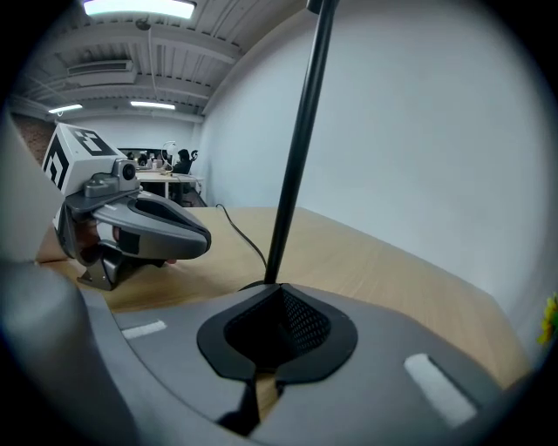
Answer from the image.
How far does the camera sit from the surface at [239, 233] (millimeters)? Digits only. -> 285
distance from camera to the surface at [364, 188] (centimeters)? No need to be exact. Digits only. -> 49
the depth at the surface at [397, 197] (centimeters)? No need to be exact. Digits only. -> 40
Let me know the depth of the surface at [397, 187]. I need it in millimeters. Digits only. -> 393
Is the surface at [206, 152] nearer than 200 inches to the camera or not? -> Yes.
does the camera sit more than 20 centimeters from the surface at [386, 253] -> Yes.
